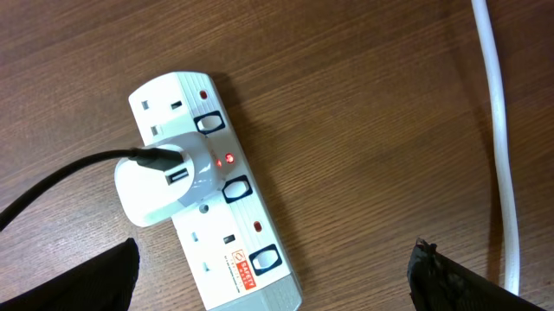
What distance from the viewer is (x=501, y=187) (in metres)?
0.204

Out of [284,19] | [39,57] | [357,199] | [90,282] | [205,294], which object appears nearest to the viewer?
[90,282]

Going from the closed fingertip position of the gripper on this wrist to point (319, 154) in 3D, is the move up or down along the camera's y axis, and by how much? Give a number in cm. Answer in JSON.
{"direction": "up", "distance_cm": 3.5}

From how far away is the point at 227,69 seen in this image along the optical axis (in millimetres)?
241

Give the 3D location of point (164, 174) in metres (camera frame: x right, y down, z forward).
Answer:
(-0.068, 0.013, 0.175)

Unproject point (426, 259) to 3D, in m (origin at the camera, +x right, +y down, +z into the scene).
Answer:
(0.046, 0.032, 0.084)

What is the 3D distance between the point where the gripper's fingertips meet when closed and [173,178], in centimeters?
10.3

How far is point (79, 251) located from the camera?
9.33 inches

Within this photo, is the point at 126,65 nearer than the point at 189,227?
No

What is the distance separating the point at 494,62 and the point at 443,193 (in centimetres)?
10.7

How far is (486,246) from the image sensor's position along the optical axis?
20.3 cm

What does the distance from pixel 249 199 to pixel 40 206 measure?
0.194m

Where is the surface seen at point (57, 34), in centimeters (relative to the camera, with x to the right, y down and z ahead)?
(-20.6, -11.4, 26.4)

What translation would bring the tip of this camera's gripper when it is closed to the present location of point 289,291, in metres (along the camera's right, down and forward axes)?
(0.011, 0.061, 0.102)

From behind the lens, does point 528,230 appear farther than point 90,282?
Yes

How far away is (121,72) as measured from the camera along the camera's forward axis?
25.2 cm

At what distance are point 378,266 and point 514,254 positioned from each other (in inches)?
3.70

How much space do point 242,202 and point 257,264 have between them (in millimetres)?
45

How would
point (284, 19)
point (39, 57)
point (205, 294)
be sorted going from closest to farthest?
point (205, 294), point (284, 19), point (39, 57)

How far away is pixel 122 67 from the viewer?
25.2cm

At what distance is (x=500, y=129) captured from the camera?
0.676ft

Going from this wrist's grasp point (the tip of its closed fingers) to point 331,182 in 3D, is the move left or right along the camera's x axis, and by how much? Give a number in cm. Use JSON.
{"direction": "right", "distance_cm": 4.5}

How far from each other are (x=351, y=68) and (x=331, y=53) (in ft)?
0.071

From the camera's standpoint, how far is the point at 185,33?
24.9 centimetres

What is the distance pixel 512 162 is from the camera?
0.679ft

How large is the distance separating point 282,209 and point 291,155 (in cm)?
4.4

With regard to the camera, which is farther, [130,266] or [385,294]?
[385,294]
